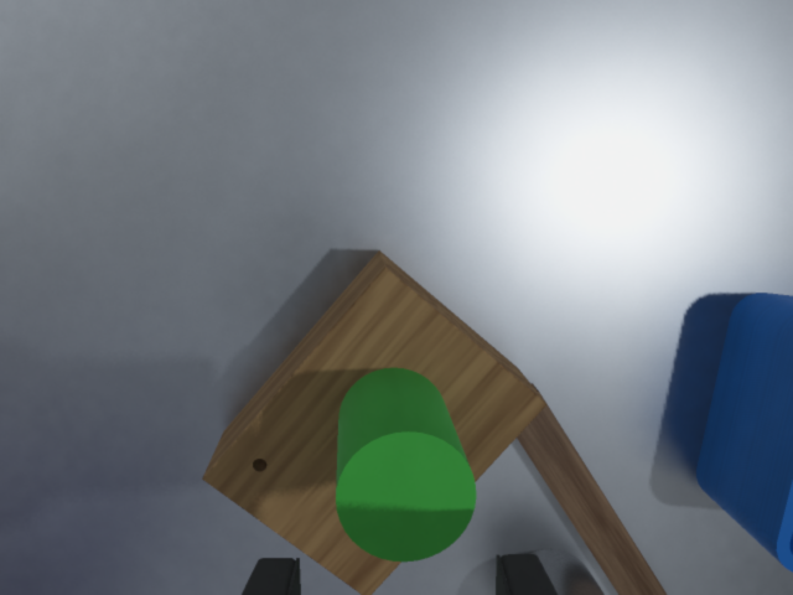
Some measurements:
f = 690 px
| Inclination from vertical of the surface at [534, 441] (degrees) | 90 |
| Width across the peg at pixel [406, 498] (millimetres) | 39 |
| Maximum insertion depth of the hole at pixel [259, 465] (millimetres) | 6 |
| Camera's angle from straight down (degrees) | 12 |
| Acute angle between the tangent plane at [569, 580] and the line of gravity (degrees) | 2 |
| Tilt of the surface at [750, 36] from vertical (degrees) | 90 |
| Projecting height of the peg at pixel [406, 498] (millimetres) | 58 |
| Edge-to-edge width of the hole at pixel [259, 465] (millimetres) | 5 |
